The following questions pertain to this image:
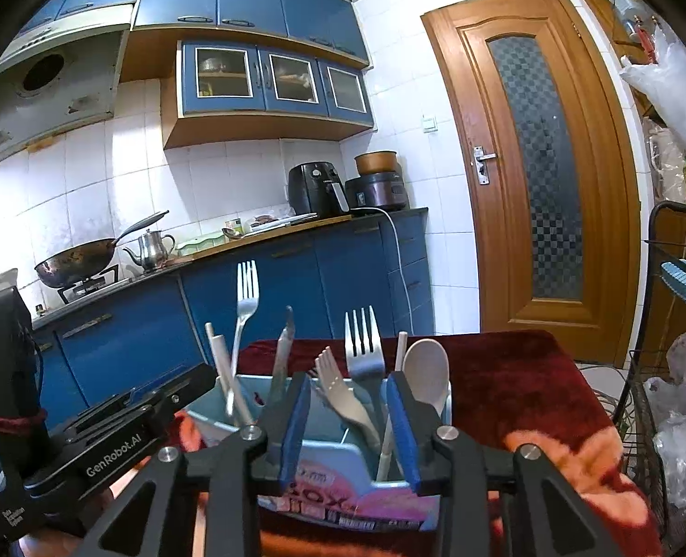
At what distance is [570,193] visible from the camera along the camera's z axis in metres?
0.897

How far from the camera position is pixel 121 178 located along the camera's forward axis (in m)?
0.875

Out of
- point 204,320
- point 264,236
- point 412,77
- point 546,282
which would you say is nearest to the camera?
point 204,320

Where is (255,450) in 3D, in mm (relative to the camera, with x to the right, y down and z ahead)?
(-25, 47, 66)

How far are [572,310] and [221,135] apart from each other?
1.794 m

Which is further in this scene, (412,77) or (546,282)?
(412,77)

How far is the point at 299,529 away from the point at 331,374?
0.451ft

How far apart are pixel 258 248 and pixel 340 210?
49.8cm

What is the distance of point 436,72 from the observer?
1.146m

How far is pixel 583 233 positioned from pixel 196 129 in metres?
1.677

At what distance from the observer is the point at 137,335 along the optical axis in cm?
57.0

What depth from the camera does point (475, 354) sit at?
363 mm

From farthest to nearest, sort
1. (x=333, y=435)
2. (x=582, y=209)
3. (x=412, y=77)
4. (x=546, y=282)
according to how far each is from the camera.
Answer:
(x=412, y=77), (x=546, y=282), (x=582, y=209), (x=333, y=435)

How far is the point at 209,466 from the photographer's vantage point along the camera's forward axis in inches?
2.45

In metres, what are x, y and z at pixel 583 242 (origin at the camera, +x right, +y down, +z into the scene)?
(1.046, -0.191, 0.909)

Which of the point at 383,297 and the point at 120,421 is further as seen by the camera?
the point at 383,297

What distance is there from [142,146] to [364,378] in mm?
1337

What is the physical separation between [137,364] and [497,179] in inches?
58.15

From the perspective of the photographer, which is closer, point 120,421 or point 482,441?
point 120,421

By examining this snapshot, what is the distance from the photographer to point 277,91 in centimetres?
104.3

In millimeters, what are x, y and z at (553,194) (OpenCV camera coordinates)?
(904, -395, 952)

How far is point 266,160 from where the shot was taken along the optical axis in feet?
4.482

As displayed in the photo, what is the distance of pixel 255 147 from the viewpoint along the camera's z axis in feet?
4.334
